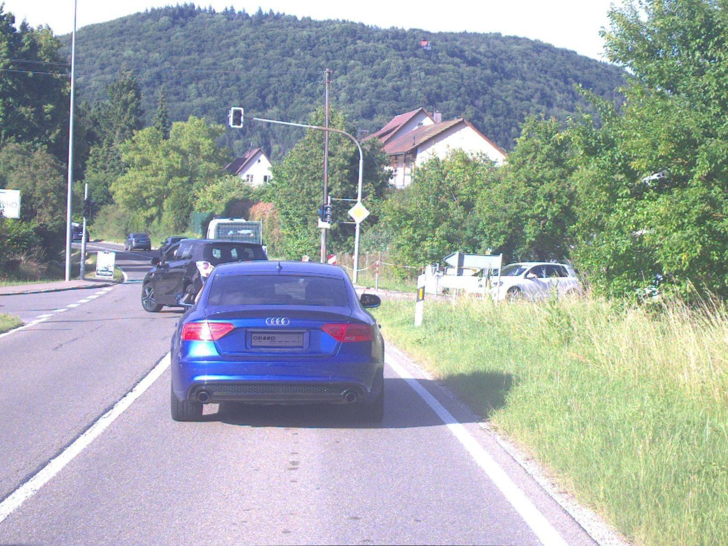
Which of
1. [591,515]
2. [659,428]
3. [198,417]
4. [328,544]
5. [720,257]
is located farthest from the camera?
[720,257]

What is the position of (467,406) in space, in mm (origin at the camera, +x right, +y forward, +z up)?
(991, 15005, -1281)

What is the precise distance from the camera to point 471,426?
1342 cm

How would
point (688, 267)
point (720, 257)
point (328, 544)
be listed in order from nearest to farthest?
point (328, 544) → point (688, 267) → point (720, 257)

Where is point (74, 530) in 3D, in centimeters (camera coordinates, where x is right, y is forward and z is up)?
(-153, 827, -136)

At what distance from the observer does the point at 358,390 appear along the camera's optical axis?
12.3 m

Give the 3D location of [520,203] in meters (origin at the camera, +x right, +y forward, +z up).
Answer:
(5.46, 54.14, 2.39)

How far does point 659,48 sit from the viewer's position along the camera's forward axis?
23.5 metres

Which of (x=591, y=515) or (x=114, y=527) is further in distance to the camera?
(x=591, y=515)

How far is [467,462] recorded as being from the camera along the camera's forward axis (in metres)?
11.1

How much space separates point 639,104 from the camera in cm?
2285

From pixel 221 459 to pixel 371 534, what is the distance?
3.03 m

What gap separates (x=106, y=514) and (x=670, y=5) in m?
16.4

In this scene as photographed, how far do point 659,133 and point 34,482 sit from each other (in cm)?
1436

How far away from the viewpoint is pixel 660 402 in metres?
13.4

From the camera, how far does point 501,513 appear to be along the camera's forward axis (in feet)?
29.5

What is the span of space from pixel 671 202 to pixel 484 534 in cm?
1682

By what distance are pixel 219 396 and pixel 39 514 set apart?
3.73 meters

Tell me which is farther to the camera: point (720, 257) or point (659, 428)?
point (720, 257)

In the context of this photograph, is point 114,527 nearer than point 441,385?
Yes

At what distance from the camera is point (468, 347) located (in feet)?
66.7

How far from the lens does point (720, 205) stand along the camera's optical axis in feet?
72.6

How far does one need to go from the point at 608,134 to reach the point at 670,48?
161cm
